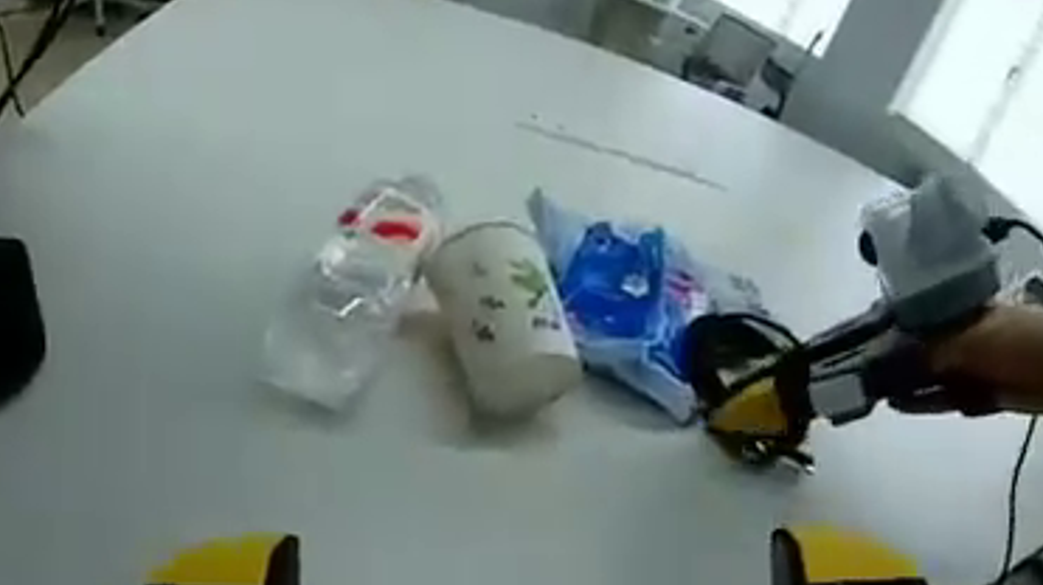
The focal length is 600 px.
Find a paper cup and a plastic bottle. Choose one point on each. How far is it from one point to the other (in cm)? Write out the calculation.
Paper cup: pixel (490, 277), depth ≈ 28.8 cm
Plastic bottle: pixel (333, 327), depth ≈ 26.5 cm
Gap in the image plane ≈ 7.6 cm
Depth gap = 28.8 - 26.5 = 2.3 cm
Total distance = √(gap in the image plane² + depth gap²) = √(7.6² + 2.3²) = 7.9 cm
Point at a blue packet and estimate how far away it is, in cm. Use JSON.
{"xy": [633, 285], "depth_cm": 38.8}
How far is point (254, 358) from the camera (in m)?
0.259
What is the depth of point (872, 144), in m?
2.714
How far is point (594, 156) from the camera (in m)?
0.643
